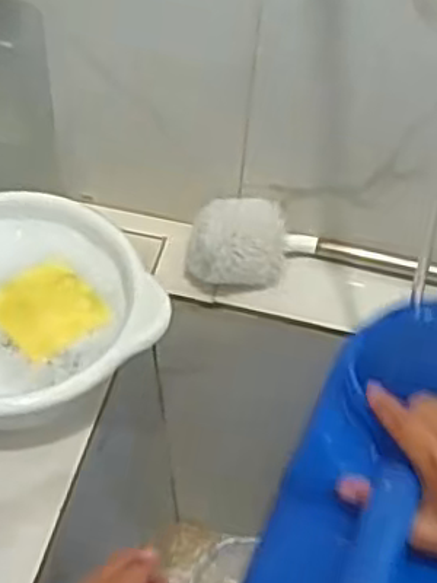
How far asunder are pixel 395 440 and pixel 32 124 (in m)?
0.38

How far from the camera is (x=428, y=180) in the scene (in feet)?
2.20

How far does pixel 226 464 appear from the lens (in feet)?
3.37

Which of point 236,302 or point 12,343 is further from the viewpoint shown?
point 236,302

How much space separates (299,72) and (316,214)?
0.13m

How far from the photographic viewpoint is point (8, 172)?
69.9cm

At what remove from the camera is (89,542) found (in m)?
0.68

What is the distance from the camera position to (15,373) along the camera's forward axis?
23.19 inches

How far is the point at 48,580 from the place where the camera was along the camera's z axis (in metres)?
0.57

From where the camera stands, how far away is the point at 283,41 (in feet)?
2.06

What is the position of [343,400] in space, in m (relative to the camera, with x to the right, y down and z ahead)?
(0.081, 0.071, 0.542)

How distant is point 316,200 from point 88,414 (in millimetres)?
265

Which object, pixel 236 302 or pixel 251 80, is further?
pixel 236 302

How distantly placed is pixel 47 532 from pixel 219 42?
37.5 cm

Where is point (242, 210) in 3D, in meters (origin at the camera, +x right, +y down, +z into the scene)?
(0.019, -0.064, 0.693)

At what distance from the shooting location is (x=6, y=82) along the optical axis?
629 millimetres

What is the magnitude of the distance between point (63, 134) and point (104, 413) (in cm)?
25.1

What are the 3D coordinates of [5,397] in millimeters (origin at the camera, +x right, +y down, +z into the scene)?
(-150, 75, 576)

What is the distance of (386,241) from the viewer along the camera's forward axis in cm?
72.5

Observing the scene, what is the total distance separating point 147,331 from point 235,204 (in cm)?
15.2
